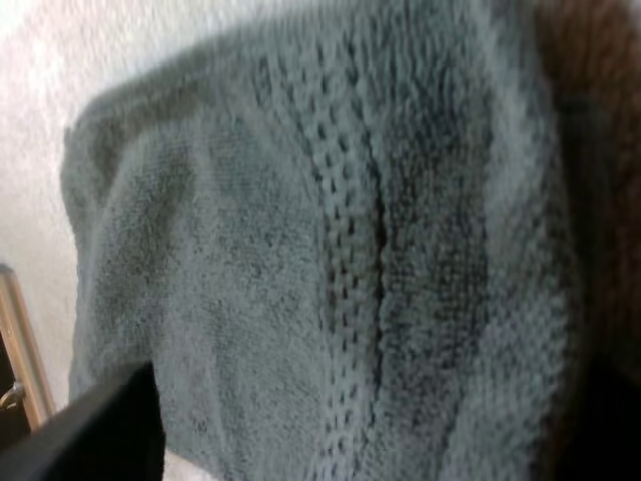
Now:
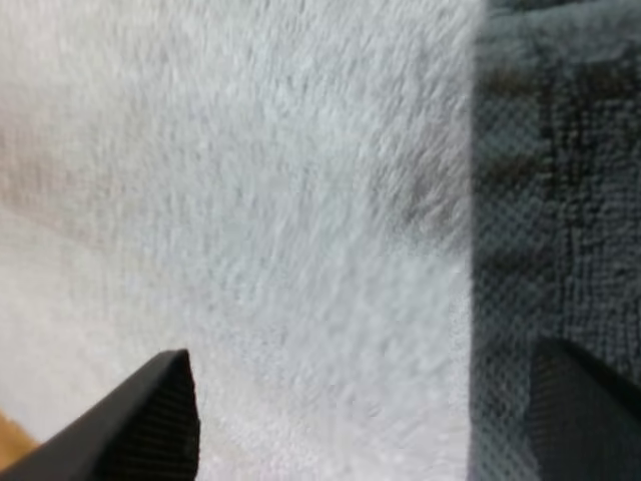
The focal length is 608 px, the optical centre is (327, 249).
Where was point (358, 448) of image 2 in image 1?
out of view
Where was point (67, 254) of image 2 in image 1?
hidden
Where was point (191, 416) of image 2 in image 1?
on the gripper
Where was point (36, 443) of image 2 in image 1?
out of view
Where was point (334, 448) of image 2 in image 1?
out of view
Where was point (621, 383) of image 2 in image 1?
on the gripper
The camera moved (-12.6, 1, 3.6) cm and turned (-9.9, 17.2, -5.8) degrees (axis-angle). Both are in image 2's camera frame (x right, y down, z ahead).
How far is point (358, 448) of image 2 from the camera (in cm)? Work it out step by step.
Match in image 1: out of view, so can't triangulate
Depth by eye: about 23.2 cm
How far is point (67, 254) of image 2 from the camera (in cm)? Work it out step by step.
Match in image 1: hidden, so can't triangulate
Depth by eye: about 31.5 cm
